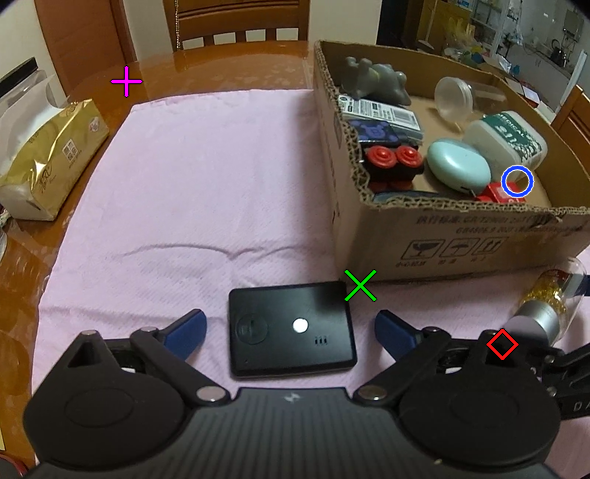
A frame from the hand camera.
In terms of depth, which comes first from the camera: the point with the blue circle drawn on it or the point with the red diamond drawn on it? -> point with the red diamond drawn on it
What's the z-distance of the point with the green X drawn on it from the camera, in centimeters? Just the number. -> 16.4
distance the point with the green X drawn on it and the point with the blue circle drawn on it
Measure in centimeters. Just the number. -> 18.1
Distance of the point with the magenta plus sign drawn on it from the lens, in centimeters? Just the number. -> 35.0
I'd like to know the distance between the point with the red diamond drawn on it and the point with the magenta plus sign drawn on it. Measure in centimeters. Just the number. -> 56.2
